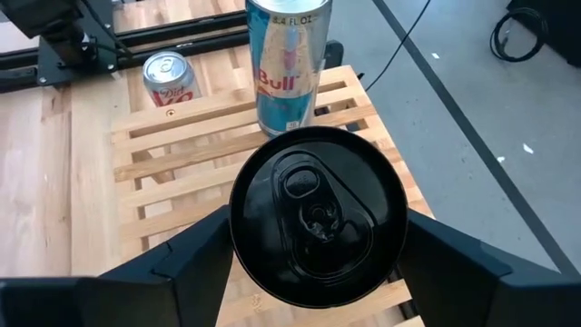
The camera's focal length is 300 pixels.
Input: How far is the blue-and-silver Red Bull can at (290, 63) from the tool's pointing line, up or down, in the wrist camera image (metres)?
Output: 0.051 up
Input: How far is the black-topped can at (317, 213) from the tool's pointing line, up or down, in the wrist camera image (metres)?
Output: 0.007 up
Input: side-to-side offset of the blue-and-silver Red Bull can at (290, 63) from fingertips
I need it in metres.
Output: 0.010 left
Input: What is the distance between the camera and the blue-and-silver Red Bull can at (290, 63) (metres)?
Output: 0.190
